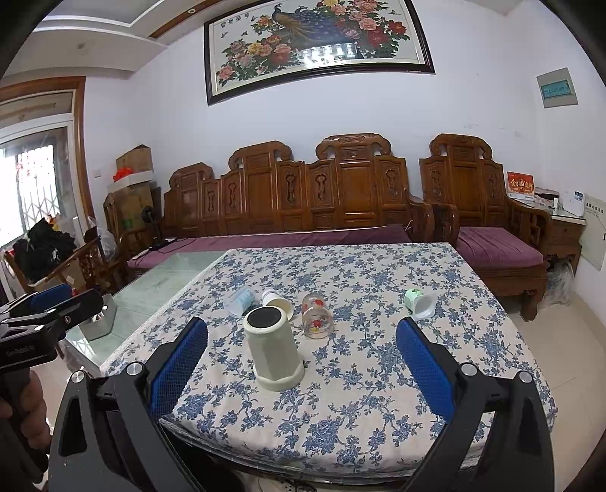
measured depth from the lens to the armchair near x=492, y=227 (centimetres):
119.3
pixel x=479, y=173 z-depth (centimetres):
121.3
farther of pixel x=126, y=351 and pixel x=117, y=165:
pixel x=117, y=165
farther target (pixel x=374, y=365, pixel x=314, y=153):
pixel x=314, y=153
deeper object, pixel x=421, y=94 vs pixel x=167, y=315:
pixel x=421, y=94
